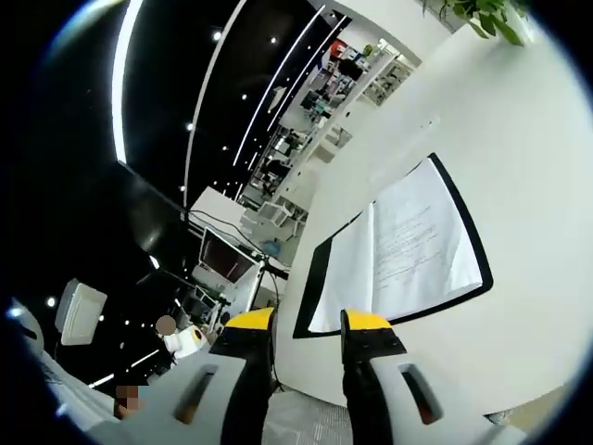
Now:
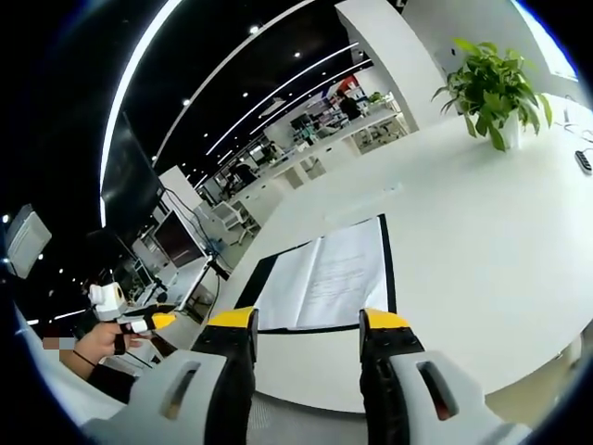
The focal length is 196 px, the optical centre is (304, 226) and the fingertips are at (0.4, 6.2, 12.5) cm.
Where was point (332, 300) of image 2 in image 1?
[408, 277]
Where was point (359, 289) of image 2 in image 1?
[439, 254]
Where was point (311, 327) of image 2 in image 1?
[391, 318]
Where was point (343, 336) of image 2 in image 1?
[434, 321]
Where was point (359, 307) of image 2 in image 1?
[445, 278]
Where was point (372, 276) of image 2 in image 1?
[450, 232]
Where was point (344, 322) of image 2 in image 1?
[430, 302]
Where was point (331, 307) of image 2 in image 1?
[409, 286]
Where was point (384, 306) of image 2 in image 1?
[474, 270]
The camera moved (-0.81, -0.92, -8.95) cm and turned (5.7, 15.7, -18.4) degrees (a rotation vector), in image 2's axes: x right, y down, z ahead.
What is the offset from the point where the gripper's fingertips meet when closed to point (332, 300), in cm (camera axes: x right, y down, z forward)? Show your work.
In image 1: (408, 277)
Lens distortion: too large to triangulate
Depth by eye ≈ 36.4 cm
Right of the camera ≈ 5.4 cm
Down from the camera ≈ 14.6 cm
Offset = (right, down, depth) - fingertips = (5.4, 14.6, 36.4) - (0.4, 6.2, 12.5) = (5.0, 8.4, 23.9) cm
Would closing now pinch that exact spot? no
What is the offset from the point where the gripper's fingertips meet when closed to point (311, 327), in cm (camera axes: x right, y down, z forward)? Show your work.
In image 1: (391, 318)
Lens distortion: too large to triangulate
Depth by eye ≈ 34.0 cm
Right of the camera ≈ 1.4 cm
Down from the camera ≈ 19.4 cm
Offset = (right, down, depth) - fingertips = (1.4, 19.4, 34.0) - (0.4, 6.2, 12.5) = (1.0, 13.2, 21.5) cm
Would closing now pinch that exact spot? no
